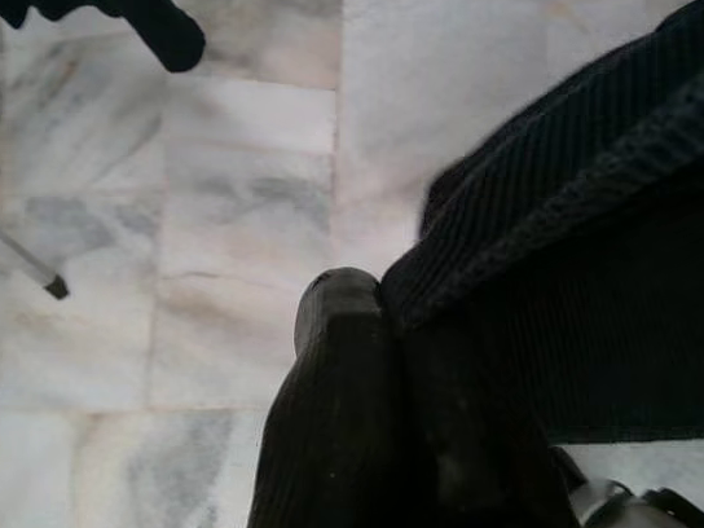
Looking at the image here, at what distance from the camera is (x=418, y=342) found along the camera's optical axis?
64 mm

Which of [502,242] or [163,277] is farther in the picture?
[163,277]

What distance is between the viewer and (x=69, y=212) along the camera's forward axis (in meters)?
0.856

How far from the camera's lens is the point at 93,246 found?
0.835 m

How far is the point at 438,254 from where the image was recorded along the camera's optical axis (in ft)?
0.231

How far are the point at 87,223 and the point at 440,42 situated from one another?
64.0 cm

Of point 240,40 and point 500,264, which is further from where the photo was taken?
point 240,40

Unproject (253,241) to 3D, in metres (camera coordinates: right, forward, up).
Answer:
(-0.150, 0.795, 0.035)

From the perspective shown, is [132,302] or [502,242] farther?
[132,302]

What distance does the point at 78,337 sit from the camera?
80.9 cm

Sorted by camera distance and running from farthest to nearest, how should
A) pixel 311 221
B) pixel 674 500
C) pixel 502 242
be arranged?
pixel 311 221
pixel 674 500
pixel 502 242

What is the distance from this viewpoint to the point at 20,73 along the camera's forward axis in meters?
0.936

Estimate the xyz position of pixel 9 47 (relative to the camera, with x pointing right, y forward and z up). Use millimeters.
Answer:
(-634, 954, 402)

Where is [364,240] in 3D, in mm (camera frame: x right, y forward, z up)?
(18, 771, 35)

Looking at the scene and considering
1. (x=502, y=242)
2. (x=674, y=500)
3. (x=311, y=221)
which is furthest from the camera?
(x=311, y=221)

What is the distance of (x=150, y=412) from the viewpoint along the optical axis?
2.509ft

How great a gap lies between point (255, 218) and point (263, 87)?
0.225 m

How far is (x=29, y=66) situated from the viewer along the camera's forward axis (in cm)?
93.6

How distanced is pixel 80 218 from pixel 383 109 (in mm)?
522

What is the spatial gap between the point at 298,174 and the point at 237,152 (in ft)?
0.363

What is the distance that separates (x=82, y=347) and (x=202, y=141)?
0.375 m

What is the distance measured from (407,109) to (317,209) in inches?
8.17

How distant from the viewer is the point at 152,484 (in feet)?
2.442
